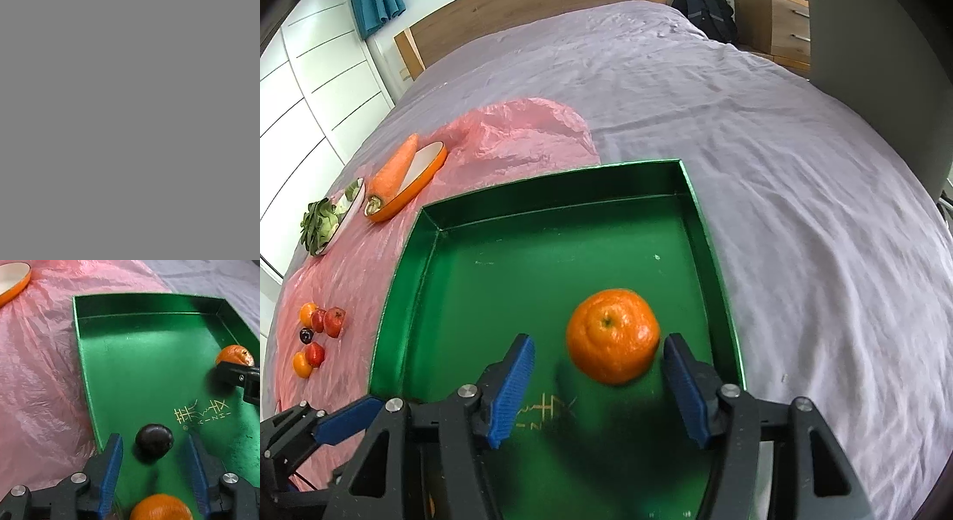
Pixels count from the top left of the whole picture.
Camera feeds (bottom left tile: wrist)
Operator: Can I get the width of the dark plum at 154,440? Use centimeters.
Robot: 2.6 cm.
